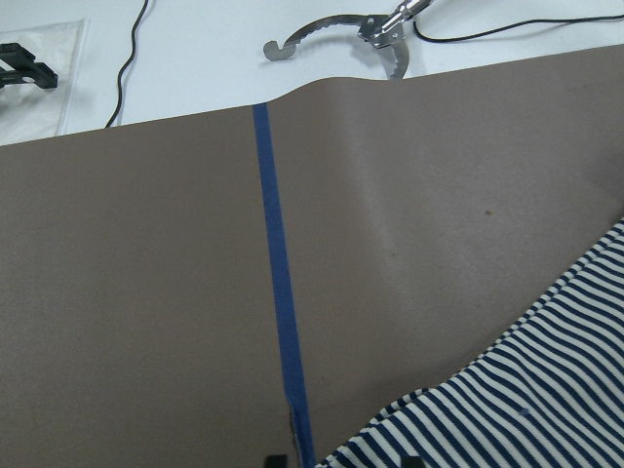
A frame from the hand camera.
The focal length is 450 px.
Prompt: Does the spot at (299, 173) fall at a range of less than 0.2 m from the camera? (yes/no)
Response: No.

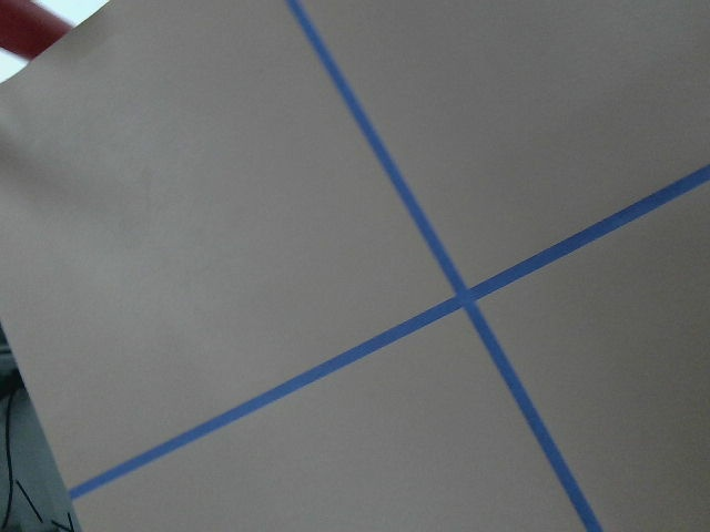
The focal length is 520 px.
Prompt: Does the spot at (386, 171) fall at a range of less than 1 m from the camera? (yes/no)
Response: Yes.

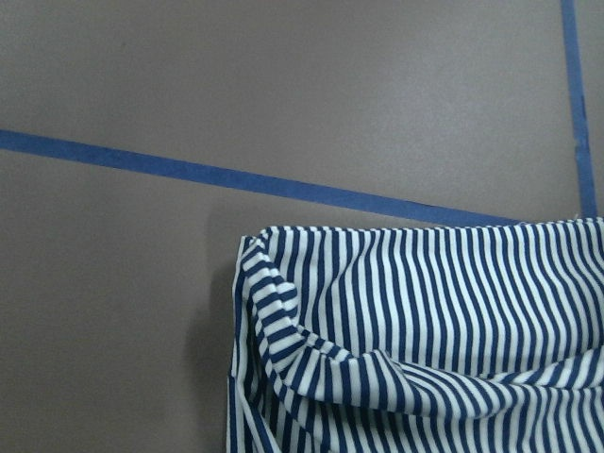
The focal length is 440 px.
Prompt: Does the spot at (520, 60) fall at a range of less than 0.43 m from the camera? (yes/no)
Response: Yes.

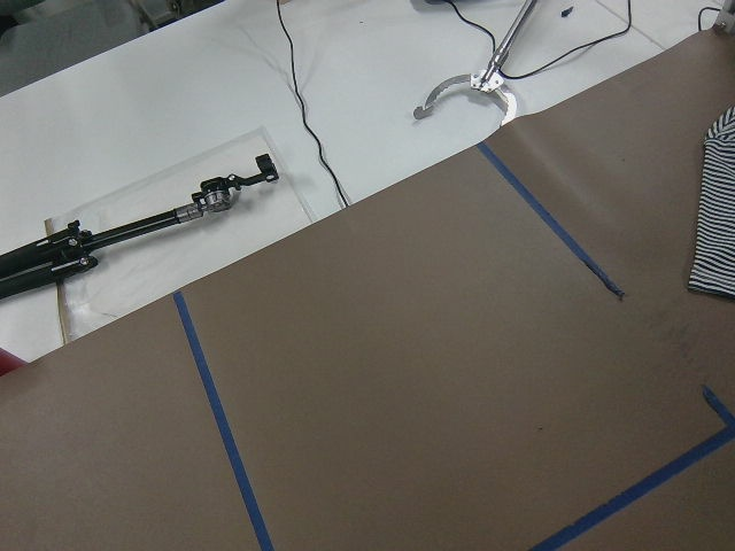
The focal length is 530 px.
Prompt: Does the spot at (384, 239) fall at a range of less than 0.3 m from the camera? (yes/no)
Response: No.

